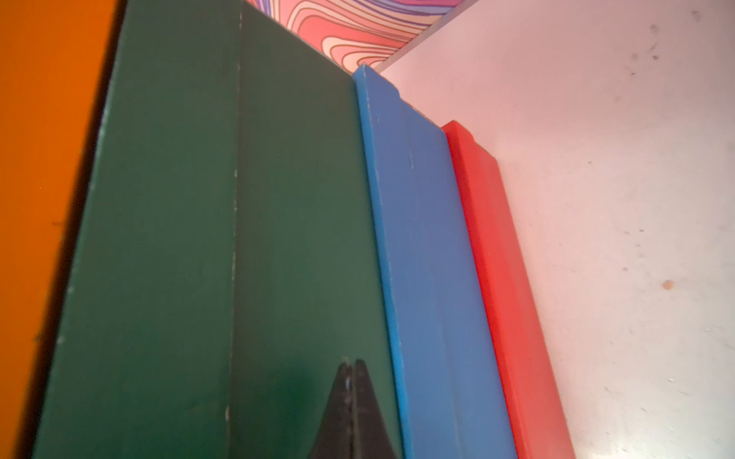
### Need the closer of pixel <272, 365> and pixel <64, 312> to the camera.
pixel <64, 312>

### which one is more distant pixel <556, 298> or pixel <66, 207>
pixel <556, 298>

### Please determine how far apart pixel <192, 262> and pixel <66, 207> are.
around 1.2 in

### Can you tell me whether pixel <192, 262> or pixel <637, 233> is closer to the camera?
pixel <192, 262>

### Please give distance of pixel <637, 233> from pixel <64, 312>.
around 14.7 in

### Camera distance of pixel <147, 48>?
around 3.5 in

